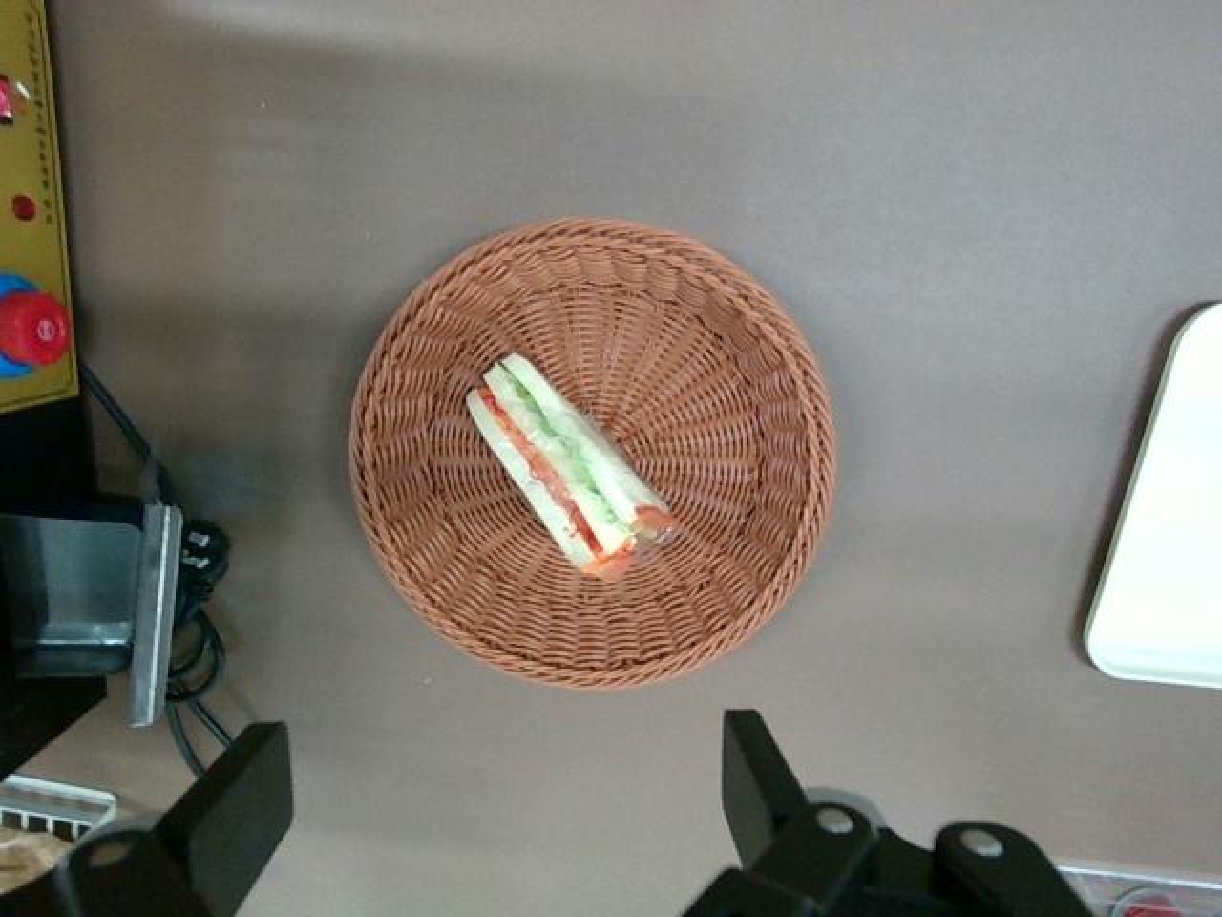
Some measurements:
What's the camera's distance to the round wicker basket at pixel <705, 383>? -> 474 mm
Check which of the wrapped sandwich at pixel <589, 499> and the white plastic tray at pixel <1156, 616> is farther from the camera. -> the white plastic tray
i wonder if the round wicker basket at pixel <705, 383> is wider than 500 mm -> no
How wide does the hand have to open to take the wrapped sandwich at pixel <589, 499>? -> 55 mm
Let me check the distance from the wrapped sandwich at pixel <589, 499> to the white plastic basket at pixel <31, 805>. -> 533 mm
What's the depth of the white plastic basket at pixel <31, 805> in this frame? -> 573 mm
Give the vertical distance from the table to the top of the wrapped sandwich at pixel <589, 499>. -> 130 mm
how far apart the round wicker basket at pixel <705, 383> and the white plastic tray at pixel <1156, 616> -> 363 mm
